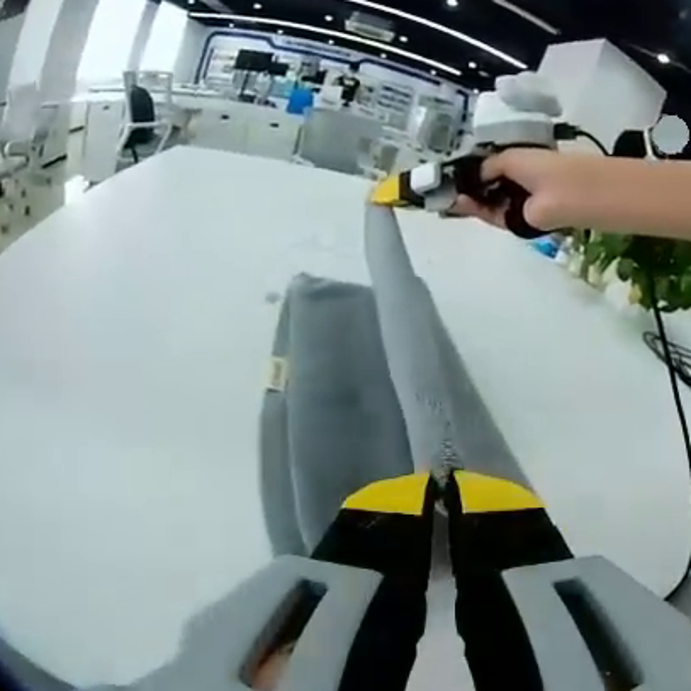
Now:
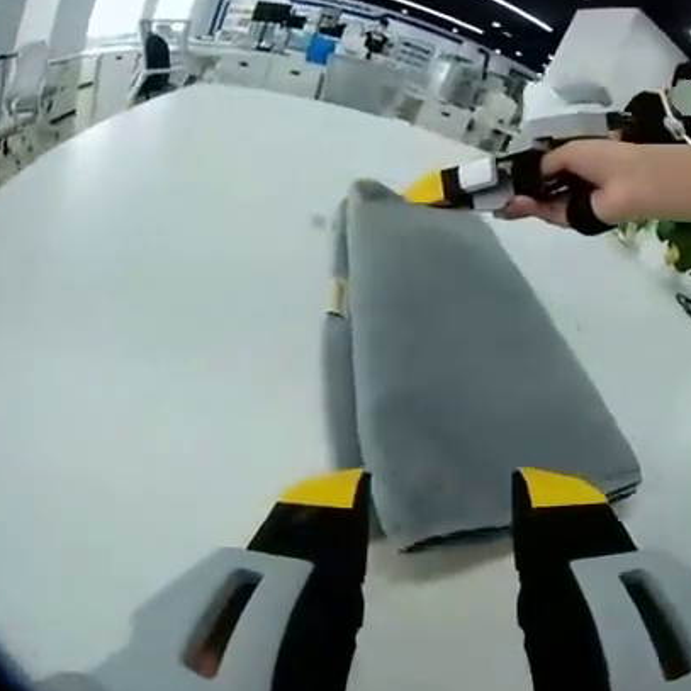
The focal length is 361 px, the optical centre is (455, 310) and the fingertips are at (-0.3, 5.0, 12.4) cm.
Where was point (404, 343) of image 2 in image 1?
[337, 397]
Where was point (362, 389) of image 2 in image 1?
[297, 455]
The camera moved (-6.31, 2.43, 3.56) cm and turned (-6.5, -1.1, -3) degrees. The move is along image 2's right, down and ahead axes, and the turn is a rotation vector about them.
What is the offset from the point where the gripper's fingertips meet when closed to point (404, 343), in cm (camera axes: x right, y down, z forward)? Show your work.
In image 1: (337, 397)
Lens distortion: too large to triangulate
Estimated depth: about 20.7 cm
Right of the camera = (x - centre x) * depth / focal length = (404 - 455) * 20.7 / 361 = -2.9 cm
Down from the camera = (y - centre y) * depth / focal length = (343 - 310) * 20.7 / 361 = 1.9 cm
From the fingertips = (right, down, depth) - fingertips = (-2.9, 1.9, 20.7) - (-0.3, 5.0, 12.4) = (-2.6, -3.1, 8.3) cm
Between the fingers? no
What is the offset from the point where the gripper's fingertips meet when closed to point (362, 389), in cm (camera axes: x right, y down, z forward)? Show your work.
In image 1: (297, 455)
Lens distortion: too large to triangulate
Estimated depth: about 17.6 cm
Right of the camera: about -4.7 cm
Down from the camera: about 4.0 cm
From the fingertips = (right, down, depth) - fingertips = (-4.7, 4.0, 17.6) - (-0.3, 5.0, 12.4) = (-4.4, -1.0, 5.2) cm
Between the fingers? no
